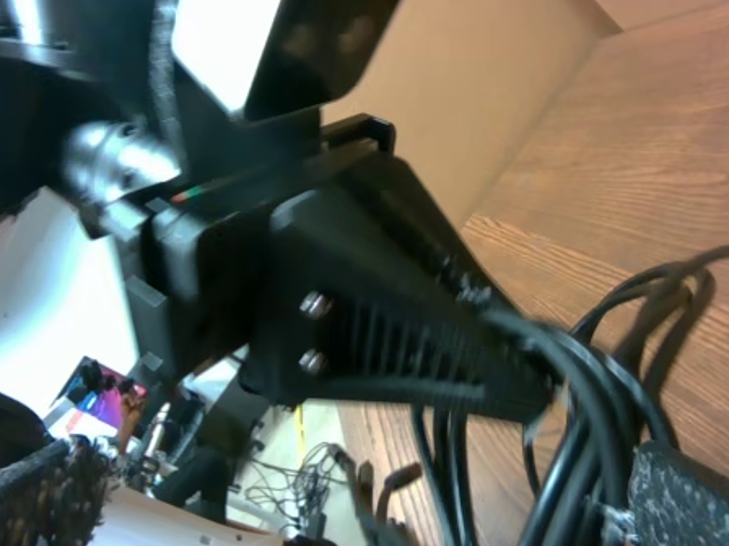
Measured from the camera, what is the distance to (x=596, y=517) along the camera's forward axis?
0.344 ft

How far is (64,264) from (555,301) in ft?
12.154

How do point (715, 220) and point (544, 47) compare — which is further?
point (544, 47)

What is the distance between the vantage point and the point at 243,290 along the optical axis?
0.137 metres

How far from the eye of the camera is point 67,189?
191 millimetres

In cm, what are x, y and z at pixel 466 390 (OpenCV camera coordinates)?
(2.6, 3.0, 13.4)

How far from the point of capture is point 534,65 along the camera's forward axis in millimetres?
908

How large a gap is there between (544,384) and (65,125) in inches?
7.12

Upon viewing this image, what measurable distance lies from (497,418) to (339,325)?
47 millimetres

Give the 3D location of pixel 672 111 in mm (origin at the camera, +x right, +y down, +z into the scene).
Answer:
(365, -192, 613)

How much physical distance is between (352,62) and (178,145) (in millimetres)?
48

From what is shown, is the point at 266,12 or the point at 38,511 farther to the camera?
the point at 266,12

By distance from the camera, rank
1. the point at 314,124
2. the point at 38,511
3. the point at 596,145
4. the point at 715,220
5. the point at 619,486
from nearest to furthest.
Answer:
the point at 38,511
the point at 619,486
the point at 314,124
the point at 715,220
the point at 596,145

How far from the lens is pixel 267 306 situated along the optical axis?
14.2 centimetres

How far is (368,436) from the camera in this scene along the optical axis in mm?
783

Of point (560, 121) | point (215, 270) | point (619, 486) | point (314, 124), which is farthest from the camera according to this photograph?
point (560, 121)

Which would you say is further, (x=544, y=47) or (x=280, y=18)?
(x=544, y=47)

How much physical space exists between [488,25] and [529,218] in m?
0.360

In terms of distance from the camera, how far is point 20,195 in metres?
0.204

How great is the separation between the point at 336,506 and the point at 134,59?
2.710m

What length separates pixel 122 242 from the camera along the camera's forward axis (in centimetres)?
12.2

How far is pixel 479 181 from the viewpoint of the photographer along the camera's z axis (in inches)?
37.12

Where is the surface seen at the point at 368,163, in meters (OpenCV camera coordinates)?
(0.001, -0.031, 0.149)
